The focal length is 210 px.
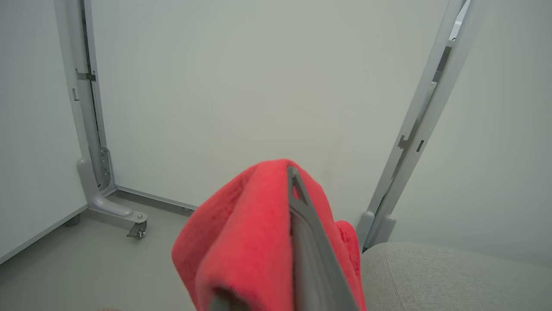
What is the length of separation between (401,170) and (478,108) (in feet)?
0.810

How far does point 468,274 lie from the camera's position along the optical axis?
346mm

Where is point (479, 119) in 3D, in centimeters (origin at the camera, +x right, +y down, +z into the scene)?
(54.0, -9.3, 54.1)

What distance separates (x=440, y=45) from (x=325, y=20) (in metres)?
0.288

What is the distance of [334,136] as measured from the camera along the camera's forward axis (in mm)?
621

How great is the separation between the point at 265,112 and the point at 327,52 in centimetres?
23.2

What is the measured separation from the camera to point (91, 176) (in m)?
0.672

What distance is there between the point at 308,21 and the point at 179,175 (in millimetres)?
636

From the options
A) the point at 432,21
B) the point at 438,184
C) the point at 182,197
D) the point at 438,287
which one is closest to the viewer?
the point at 438,287

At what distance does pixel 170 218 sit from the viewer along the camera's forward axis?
822 mm

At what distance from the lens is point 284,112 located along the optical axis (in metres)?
0.619

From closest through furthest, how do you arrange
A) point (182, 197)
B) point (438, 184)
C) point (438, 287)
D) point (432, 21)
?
1. point (438, 287)
2. point (432, 21)
3. point (438, 184)
4. point (182, 197)

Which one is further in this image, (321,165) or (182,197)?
(182,197)

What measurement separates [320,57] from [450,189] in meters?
0.546

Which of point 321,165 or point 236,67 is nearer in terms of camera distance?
point 236,67

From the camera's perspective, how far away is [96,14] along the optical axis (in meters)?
0.594

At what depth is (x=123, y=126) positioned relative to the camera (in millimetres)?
722

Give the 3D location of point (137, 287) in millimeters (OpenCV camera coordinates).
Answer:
(-385, 369, 570)

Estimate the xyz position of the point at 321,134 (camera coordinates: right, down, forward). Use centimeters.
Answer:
(13.6, -5.8, 62.5)

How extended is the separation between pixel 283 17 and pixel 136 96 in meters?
0.518

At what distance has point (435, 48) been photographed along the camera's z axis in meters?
0.507

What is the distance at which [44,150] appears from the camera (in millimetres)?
535

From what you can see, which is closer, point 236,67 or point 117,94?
point 236,67
